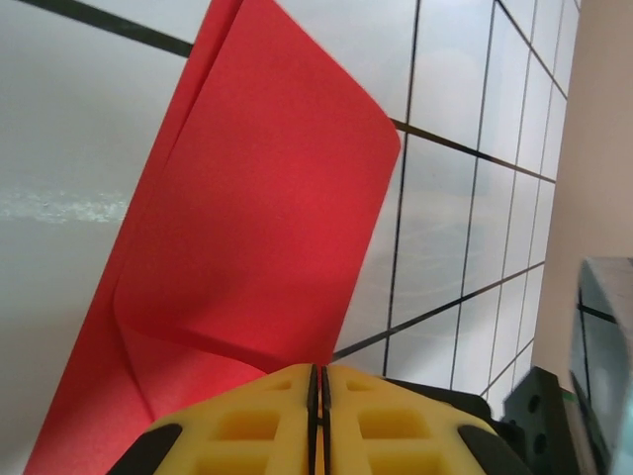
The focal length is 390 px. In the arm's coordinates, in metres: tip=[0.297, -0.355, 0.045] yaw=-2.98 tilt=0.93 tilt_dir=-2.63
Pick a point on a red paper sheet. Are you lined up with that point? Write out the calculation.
Red paper sheet: pixel (227, 282)
Spot straight below the gripper: (223, 340)
Gap right in the picture ≈ 0.002 m
Gap up in the picture ≈ 0.017 m
Picture right, in the arm's axes = (cos(yaw), sin(yaw)) = (cos(-2.98), sin(-2.98)) = (-0.987, -0.161)
Picture up, in the arm's axes = (-sin(yaw), cos(yaw)) = (0.161, -0.987)
Move = gap right × picture right + gap up × picture up = 0.002 × (-0.987, -0.161) + 0.017 × (0.161, -0.987) = (0.001, -0.017) m
New position = tip + move = (0.297, -0.355) + (0.001, -0.017) = (0.298, -0.372) m
Distance to move = √(0.001² + (-0.017)²) = 0.017 m
Lined up (within 0.02 m)? 0.017 < 0.02, so yes
